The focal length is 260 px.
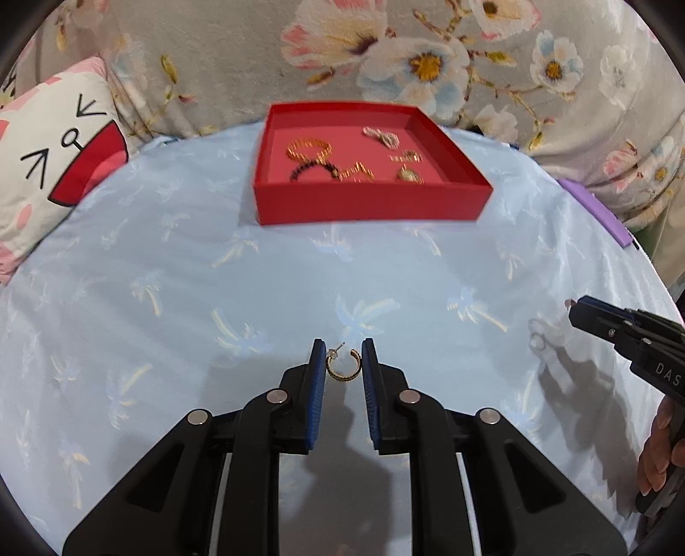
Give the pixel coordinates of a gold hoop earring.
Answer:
(343,367)

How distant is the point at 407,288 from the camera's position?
7.78 inches

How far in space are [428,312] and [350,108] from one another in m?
0.35

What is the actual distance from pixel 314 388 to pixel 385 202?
0.19 meters

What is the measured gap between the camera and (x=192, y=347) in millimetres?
146

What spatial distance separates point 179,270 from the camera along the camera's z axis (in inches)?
7.51

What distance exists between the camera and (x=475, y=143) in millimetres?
406

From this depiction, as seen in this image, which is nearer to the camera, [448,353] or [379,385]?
[379,385]

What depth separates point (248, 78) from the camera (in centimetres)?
35.3

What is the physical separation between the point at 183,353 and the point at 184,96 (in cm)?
48.7

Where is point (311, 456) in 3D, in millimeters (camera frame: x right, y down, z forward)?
(-16, 92, 112)

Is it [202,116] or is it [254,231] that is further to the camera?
[202,116]

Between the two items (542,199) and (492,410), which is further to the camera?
(542,199)

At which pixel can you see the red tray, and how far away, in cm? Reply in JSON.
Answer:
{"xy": [373, 201], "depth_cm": 23.3}

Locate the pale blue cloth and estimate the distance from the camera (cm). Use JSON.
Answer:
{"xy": [171, 265], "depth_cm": 19.4}

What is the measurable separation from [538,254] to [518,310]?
0.11 m

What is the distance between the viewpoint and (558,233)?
0.28 m

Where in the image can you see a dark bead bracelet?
(311, 168)

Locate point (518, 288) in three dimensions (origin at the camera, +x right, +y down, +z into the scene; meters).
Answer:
(0.164, 0.010, 0.206)

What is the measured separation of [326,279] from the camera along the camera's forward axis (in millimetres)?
197

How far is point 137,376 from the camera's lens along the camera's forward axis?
0.12 metres
